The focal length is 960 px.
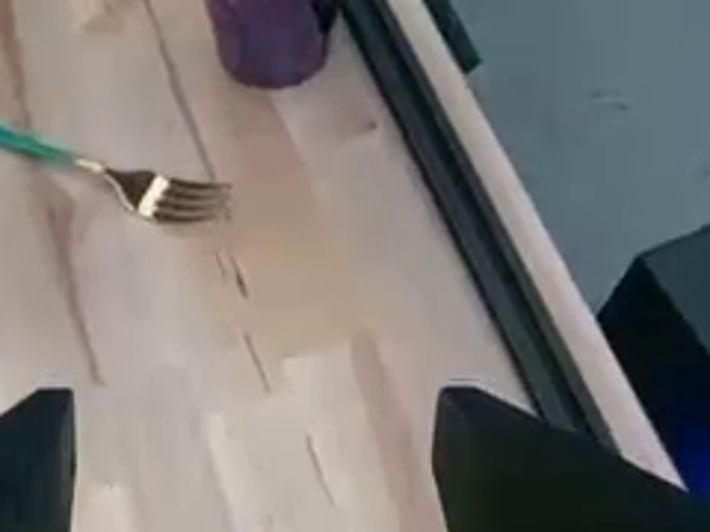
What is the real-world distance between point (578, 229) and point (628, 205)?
7.4 centimetres

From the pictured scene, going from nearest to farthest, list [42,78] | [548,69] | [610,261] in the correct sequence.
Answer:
[42,78], [610,261], [548,69]

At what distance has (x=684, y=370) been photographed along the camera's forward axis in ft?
2.116

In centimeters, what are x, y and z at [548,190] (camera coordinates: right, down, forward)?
(24.2, -9.9, 132.4)

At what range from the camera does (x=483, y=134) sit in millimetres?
504

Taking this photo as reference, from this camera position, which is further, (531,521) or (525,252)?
(525,252)

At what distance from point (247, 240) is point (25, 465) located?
402 mm

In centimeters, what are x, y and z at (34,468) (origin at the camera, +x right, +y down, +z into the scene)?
(-2.7, 1.7, 7.8)

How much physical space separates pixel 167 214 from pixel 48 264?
0.215 feet

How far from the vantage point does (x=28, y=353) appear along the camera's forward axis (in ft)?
1.470

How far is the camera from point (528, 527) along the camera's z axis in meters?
0.089

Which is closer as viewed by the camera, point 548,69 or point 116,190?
point 116,190

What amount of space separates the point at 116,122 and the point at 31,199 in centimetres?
6.3

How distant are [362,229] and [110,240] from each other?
0.126 meters

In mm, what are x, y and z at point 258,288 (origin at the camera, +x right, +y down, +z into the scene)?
(-48, 11, 468)

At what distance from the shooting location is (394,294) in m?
0.469

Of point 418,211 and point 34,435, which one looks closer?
point 34,435

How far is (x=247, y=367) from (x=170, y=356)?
3.7cm

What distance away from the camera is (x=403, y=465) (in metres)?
0.433

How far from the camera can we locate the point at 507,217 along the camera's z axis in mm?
481

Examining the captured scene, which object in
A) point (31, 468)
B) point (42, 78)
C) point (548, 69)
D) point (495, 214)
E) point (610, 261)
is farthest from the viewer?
point (548, 69)

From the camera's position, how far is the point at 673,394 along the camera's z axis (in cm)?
66.6

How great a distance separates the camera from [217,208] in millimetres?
485
